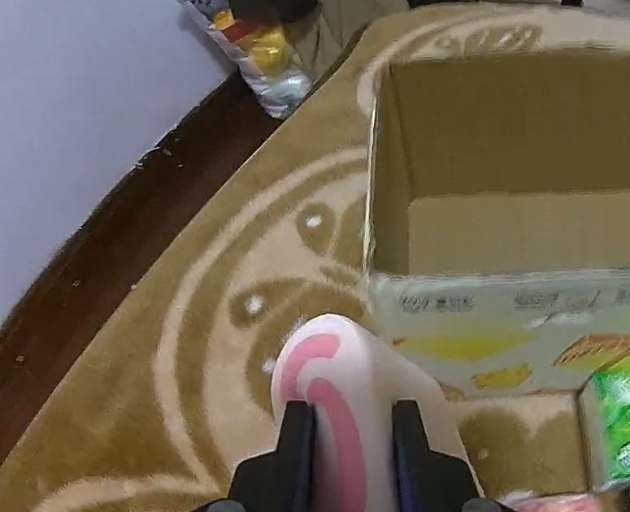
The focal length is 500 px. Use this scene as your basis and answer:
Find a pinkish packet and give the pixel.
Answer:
(562, 509)

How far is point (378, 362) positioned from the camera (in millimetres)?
118

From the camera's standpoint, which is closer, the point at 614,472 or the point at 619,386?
the point at 614,472

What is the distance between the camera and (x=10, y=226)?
908 mm

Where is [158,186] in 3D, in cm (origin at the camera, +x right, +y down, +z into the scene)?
(-38.7, -17.4, 119.8)

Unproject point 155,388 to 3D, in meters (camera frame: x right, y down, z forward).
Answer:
(-0.103, 0.083, 0.303)

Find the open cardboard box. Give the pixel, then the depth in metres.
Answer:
(619,286), 0.149 metres

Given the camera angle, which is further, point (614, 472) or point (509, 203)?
point (509, 203)

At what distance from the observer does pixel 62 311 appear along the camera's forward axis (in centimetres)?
103.7

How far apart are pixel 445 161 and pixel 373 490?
0.788 ft

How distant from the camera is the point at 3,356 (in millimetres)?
924

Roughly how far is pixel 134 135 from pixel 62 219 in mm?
262

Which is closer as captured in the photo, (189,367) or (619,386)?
(619,386)

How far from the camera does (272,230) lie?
36.9 cm

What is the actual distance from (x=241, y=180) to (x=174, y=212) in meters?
0.801

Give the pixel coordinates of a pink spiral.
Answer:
(351, 408)

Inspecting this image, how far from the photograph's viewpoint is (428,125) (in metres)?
0.279

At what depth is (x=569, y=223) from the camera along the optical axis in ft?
0.948

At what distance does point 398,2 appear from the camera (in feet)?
3.474

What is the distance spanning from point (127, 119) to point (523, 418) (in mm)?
1094
